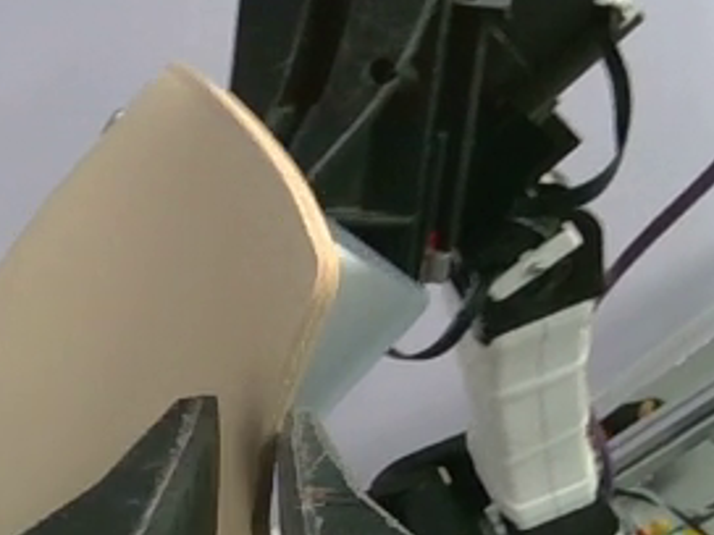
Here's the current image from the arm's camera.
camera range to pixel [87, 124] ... 79.4 cm.
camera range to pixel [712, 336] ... 90.0 cm.
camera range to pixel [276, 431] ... 14.3 cm.
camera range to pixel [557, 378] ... 49.5 cm.
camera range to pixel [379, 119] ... 28.8 cm.
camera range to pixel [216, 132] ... 16.7 cm.
